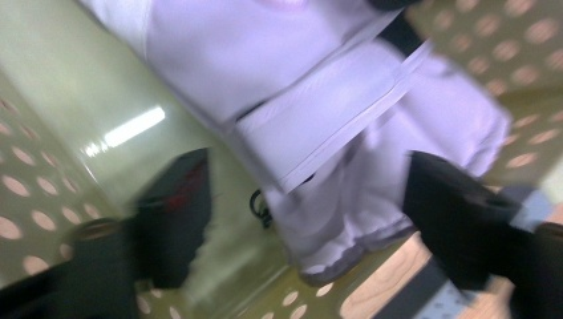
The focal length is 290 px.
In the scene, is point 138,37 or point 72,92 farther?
point 72,92

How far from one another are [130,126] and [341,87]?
0.374 ft

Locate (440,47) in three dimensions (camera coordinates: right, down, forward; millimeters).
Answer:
(88, -63, 160)

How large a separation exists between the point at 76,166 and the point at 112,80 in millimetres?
48

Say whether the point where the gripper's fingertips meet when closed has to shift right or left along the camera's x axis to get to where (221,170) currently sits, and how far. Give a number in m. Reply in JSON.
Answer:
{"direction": "left", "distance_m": 0.043}

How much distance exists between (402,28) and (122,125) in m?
0.142

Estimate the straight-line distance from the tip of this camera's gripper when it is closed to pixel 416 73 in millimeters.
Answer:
63

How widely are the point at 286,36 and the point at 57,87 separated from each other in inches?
5.03

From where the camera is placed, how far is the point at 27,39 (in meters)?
0.147

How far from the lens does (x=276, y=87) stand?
9.7cm

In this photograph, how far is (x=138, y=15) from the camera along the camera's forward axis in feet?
0.300

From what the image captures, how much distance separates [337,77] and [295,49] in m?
0.017

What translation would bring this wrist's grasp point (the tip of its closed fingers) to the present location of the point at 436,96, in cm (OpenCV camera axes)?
(5.5, -3.4, 0.7)

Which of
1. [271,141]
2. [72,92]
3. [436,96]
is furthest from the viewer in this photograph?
[72,92]

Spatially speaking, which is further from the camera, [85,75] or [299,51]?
[85,75]

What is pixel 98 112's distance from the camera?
0.150m

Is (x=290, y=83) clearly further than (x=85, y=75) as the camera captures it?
No

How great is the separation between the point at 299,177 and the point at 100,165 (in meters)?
0.114

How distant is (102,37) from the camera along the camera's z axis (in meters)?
0.154

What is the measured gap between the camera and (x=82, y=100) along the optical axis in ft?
0.489

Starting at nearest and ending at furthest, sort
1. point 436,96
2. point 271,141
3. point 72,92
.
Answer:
1. point 271,141
2. point 436,96
3. point 72,92

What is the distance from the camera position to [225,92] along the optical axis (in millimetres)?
99

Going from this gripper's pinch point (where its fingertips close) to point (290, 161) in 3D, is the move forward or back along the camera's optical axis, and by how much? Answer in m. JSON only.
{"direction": "back", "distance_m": 0.023}

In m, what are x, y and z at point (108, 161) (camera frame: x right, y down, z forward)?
(-0.090, 0.001, 0.148)

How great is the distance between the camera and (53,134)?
14.3cm

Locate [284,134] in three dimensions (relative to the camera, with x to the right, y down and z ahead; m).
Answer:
(0.001, -0.008, 0.091)

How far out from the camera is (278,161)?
8.9cm
